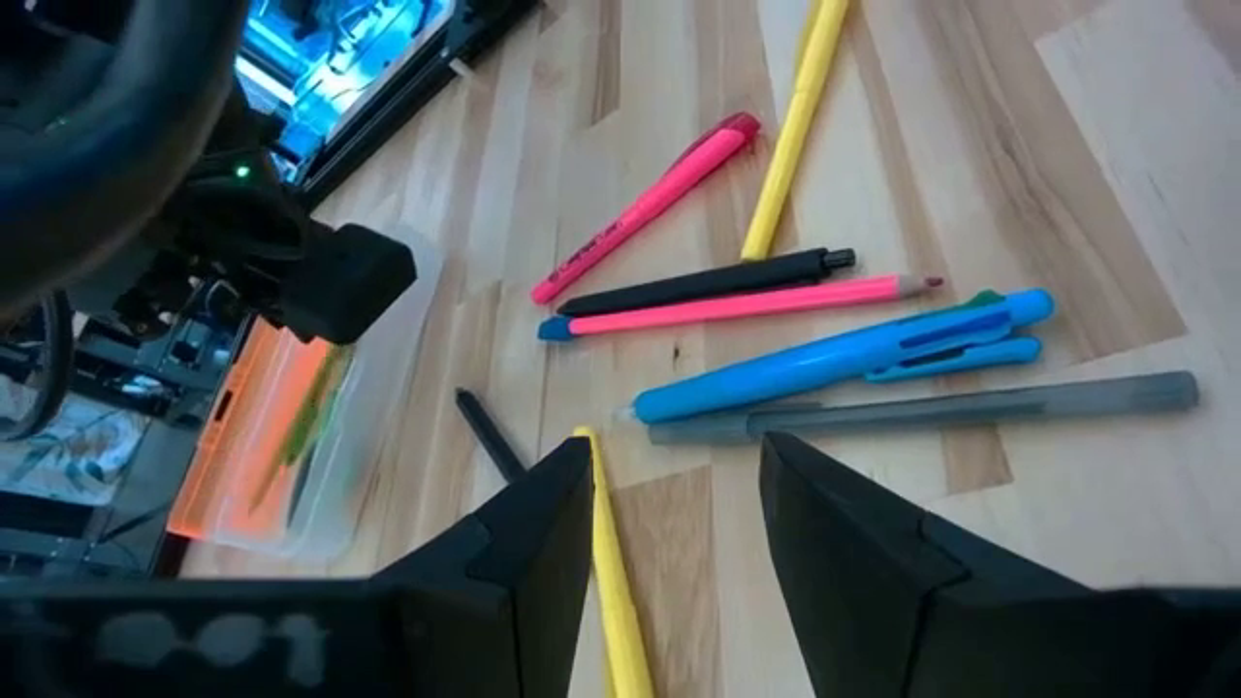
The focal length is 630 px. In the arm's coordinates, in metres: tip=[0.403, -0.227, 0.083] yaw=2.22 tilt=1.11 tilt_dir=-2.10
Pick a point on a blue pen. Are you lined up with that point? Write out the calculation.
Blue pen: at (951, 340)
Spot straight below the gripper: (869, 581)
Error right in the picture ≈ 0.041 m
Error up in the picture ≈ 0.053 m
Picture right, in the arm's axes = (cos(yaw), sin(yaw)) = (cos(2.22), sin(2.22)) = (-0.605, 0.797)
Picture up, in the arm's axes = (-sin(yaw), cos(yaw)) = (-0.797, -0.605)
Move = error right * picture right + error up * picture up = 0.041 * (-0.605, 0.797) + 0.053 * (-0.797, -0.605) = (-0.067, 0.001) m
Goal = tip + move = (0.403, -0.227) + (-0.067, 0.001) = (0.336, -0.226) m
Distance to move = sqrt((-0.067)^2 + 0.001^2) = 0.067 m
Lined up (within 0.02 m)? 0.067 >= 0.02, so no
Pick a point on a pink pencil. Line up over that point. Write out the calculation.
Pink pencil: at (894, 287)
Spot straight below the gripper: (869, 581)
Error right in the picture ≈ 0.030 m
Error up in the picture ≈ 0.081 m
Picture right, in the arm's axes = (cos(yaw), sin(yaw)) = (cos(2.22), sin(2.22)) = (-0.605, 0.797)
Picture up, in the arm's axes = (-sin(yaw), cos(yaw)) = (-0.797, -0.605)
Move = error right * picture right + error up * picture up = 0.030 * (-0.605, 0.797) + 0.081 * (-0.797, -0.605) = (-0.083, -0.025) m
Goal = tip + move = (0.403, -0.227) + (-0.083, -0.025) = (0.320, -0.252) m
Distance to move = sqrt((-0.083)^2 + (-0.025)^2) = 0.087 m
Lined up before the move (within 0.02 m)? 0.087 >= 0.02, so no
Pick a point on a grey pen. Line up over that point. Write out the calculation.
Grey pen: at (1152, 394)
Spot straight below the gripper: (869, 581)
Error right in the picture ≈ 0.074 m
Error up in the picture ≈ 0.025 m
Picture right, in the arm's axes = (cos(yaw), sin(yaw)) = (cos(2.22), sin(2.22)) = (-0.605, 0.797)
Picture up, in the arm's axes = (-sin(yaw), cos(yaw)) = (-0.797, -0.605)
Move = error right * picture right + error up * picture up = 0.074 * (-0.605, 0.797) + 0.025 * (-0.797, -0.605) = (-0.065, 0.044) m
Goal = tip + move = (0.403, -0.227) + (-0.065, 0.044) = (0.338, -0.183) m
Distance to move = sqrt((-0.065)^2 + 0.044^2) = 0.078 m
Lined up before the move (within 0.02 m)? 0.078 >= 0.02, so no
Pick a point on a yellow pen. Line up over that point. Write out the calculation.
Yellow pen: at (761, 249)
Spot straight below the gripper: (869, 581)
Error right in the picture ≈ -0.009 m
Error up in the picture ≈ 0.121 m
Picture right, in the arm's axes = (cos(yaw), sin(yaw)) = (cos(2.22), sin(2.22)) = (-0.605, 0.797)
Picture up, in the arm's axes = (-sin(yaw), cos(yaw)) = (-0.797, -0.605)
Move = error right * picture right + error up * picture up = -0.009 * (-0.605, 0.797) + 0.121 * (-0.797, -0.605) = (-0.091, -0.080) m
Goal = tip + move = (0.403, -0.227) + (-0.091, -0.080) = (0.312, -0.307) m
Distance to move = sqrt((-0.091)^2 + (-0.080)^2) = 0.121 m
Lined up before the move (within 0.02 m)? 0.121 >= 0.02, so no
